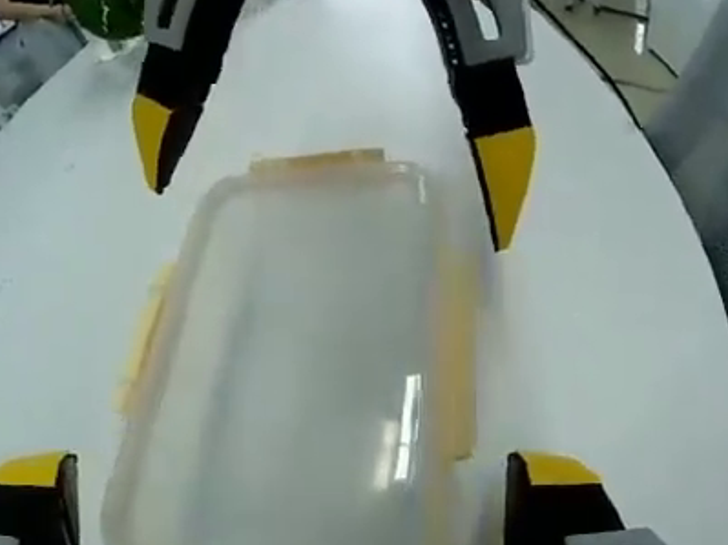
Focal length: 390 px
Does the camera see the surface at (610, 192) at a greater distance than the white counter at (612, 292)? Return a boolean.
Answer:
true
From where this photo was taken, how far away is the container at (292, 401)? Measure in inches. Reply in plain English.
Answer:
The range from the camera to the container at (292, 401) is 6.9 inches.
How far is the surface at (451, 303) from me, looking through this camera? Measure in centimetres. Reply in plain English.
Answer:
The surface at (451, 303) lies at roughly 20.0 centimetres from the camera.
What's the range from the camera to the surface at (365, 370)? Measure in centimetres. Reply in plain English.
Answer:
In this image, the depth of the surface at (365, 370) is roughly 18.3 centimetres.
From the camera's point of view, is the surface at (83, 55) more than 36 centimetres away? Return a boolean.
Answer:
true
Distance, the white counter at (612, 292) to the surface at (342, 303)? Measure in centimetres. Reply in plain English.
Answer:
The 3D distance between the white counter at (612, 292) and the surface at (342, 303) comes to 15.6 centimetres.
